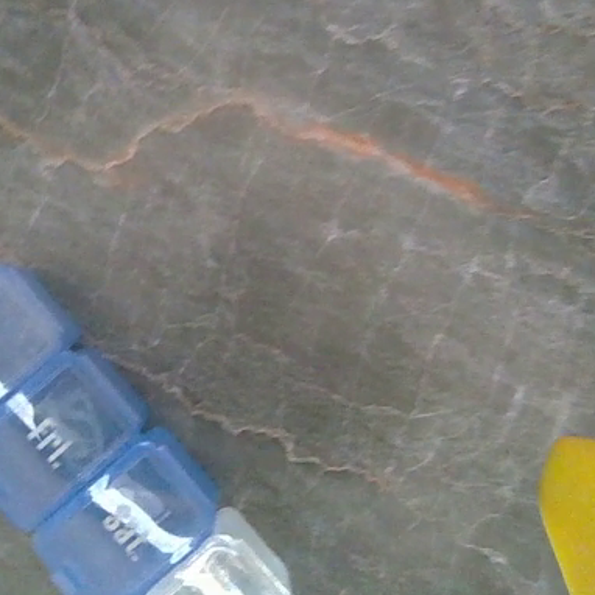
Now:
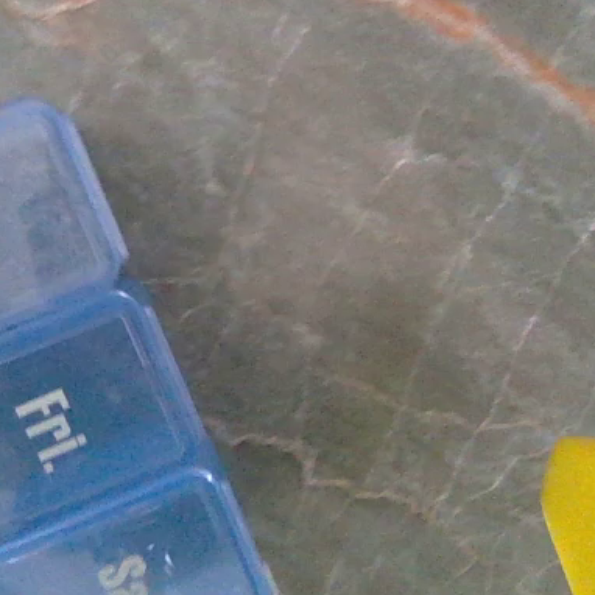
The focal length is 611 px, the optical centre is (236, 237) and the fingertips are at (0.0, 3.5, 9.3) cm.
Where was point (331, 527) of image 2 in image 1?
[310, 492]
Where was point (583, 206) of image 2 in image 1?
[463, 256]
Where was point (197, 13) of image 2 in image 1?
[193, 158]
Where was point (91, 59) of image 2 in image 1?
[130, 192]
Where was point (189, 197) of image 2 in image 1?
[196, 270]
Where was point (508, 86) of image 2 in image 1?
[398, 182]
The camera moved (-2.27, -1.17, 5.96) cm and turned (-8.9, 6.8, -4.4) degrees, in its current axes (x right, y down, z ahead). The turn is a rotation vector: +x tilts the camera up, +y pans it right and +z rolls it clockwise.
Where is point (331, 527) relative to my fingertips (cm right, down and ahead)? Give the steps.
Same point in image 1: (310, 492)
Lens distortion: small
Without the rotation = (310, 492) rotated by (8.9, -6.8, 4.4) degrees = (220, 387)
Parallax in y = 387 - 527 = -140 px
Pixels from centre = 387 - 237 = 150 px
Depth = (focal length * move down - pixels from centre * move ahead) / parallax = (611 * (-1.17) - 150 * 5.96) / (-140) = (-714.87 - 894) / (-140) = -1608.87 / (-140) = 11.5 cm
Right of the camera = (x - centre x) * depth / focal length = (331 - 236) * 11.5 / 611 = 1.8 cm
Down from the camera = (y - centre y) * depth / focal length = (527 - 237) * 11.5 / 611 = 5.5 cm
Offset = (right, down, depth) - fingertips = (1.8, 5.5, 11.5) - (0.0, 3.5, 9.3) = (1.8, 2.0, 2.2) cm
If I closed now, would that point be between the fingertips? no
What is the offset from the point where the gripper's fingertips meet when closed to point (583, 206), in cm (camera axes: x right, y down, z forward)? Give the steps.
Same point in image 1: (463, 256)
Lens distortion: small
Without the rotation = (463, 256) rotated by (8.9, -6.8, 4.4) degrees = (386, 176)
Parallax in x = 386 - 583 = -197 px
Pixels from centre = 386 - 236 = 150 px
Depth = (focal length * move right - pixels from centre * move ahead) / parallax = (611 * (-2.27) - 150 * 5.96) / (-197) = (-1386.97 - 894) / (-197) = -2280.97 / (-197) = 11.6 cm
Right of the camera = (x - centre x) * depth / focal length = (583 - 236) * 11.6 / 611 = 6.6 cm
Down from the camera = (y - centre y) * depth / focal length = (206 - 237) * 11.6 / 611 = -0.6 cm
Offset = (right, down, depth) - fingertips = (6.6, -0.6, 11.6) - (0.0, 3.5, 9.3) = (6.6, -4.1, 2.3) cm
If I closed now, would that point be between the fingertips? no
